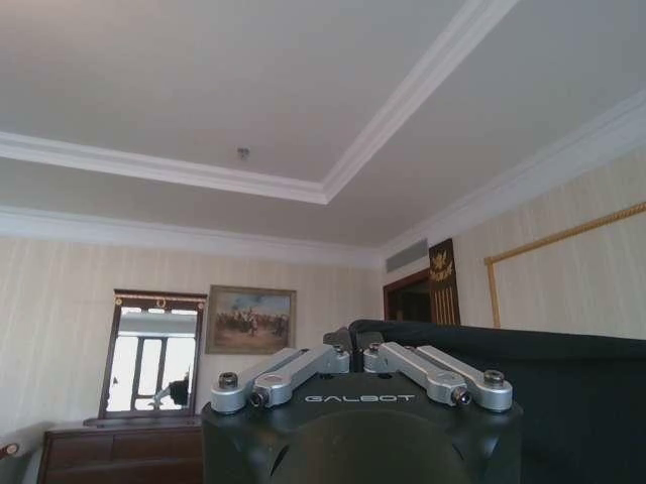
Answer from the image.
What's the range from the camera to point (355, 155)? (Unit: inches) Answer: 101.6 in
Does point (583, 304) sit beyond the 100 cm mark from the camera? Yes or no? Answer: yes
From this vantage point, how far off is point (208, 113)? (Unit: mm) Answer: 2180 mm
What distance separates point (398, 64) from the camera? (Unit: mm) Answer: 1831 mm
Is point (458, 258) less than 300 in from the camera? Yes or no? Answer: yes
